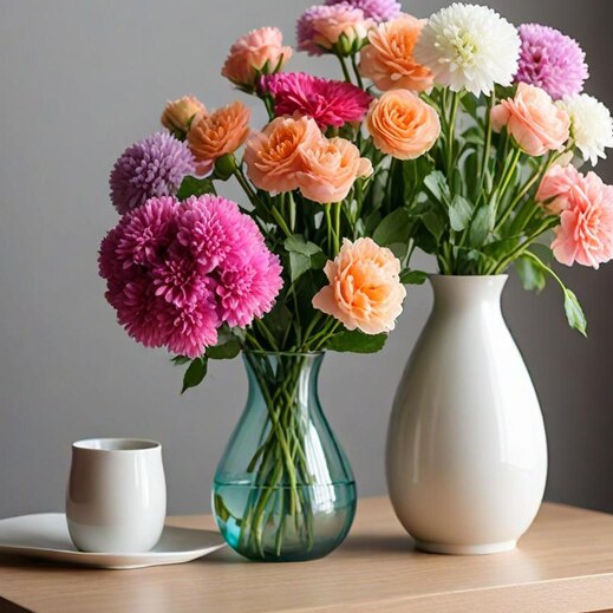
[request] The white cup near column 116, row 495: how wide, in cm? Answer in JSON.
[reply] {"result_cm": 7.3}
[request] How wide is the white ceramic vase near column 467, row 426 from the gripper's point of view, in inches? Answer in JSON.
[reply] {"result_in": 4.7}
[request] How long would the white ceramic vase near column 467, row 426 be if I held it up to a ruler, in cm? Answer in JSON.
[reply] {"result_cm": 21.3}
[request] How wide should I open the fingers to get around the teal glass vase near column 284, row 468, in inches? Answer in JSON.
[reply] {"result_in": 4.0}
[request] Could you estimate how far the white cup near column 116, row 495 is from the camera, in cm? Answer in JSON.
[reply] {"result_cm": 150.0}
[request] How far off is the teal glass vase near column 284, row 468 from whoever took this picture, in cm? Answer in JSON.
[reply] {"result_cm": 152.1}
